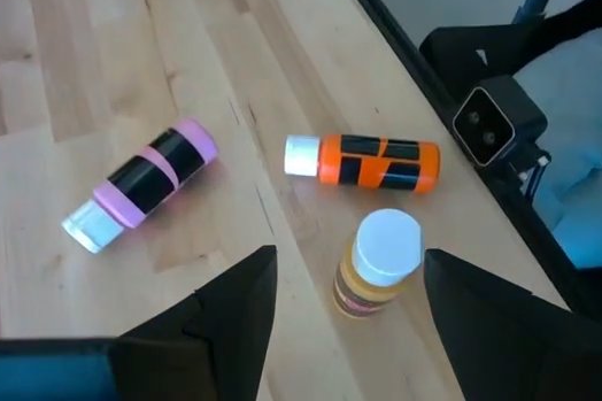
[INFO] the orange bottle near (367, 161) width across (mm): 31
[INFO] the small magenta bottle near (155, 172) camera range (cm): 22.6
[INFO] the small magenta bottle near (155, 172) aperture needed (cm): 3.2
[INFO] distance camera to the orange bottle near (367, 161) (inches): 9.2
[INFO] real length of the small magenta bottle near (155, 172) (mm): 98
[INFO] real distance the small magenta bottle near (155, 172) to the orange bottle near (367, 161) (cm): 13.0
